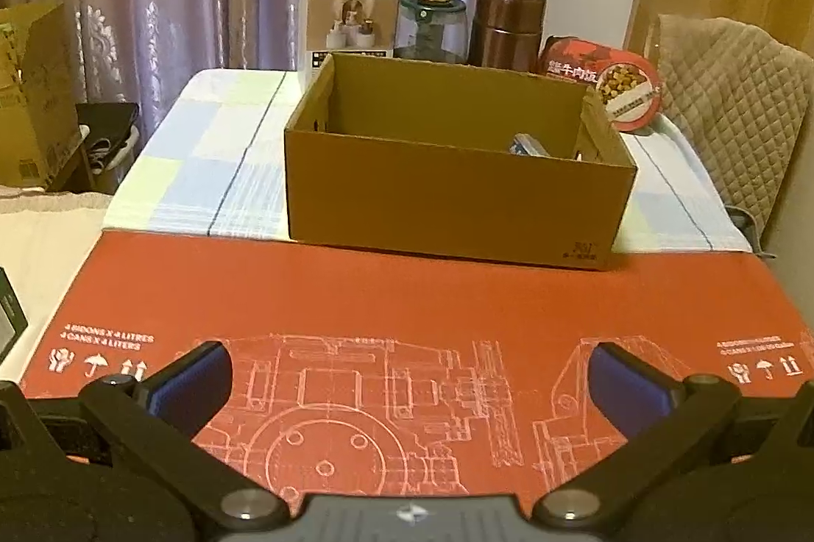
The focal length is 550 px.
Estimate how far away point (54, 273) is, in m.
0.821
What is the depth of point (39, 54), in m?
1.011
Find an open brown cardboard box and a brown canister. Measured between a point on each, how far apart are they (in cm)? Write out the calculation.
Open brown cardboard box: at (455, 202), depth ≈ 51.9 cm
Brown canister: at (508, 25), depth ≈ 78.6 cm
Gap across the image ≈ 29.2 cm
Depth gap = 78.6 - 51.9 = 26.7 cm
Distance = √(gap across the image² + depth gap²) = √(29.2² + 26.7²) = 39.6 cm
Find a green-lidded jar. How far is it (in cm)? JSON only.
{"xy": [433, 25], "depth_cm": 77.2}
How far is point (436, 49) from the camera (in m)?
0.789
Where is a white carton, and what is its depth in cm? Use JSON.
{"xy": [347, 29], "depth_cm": 74.7}
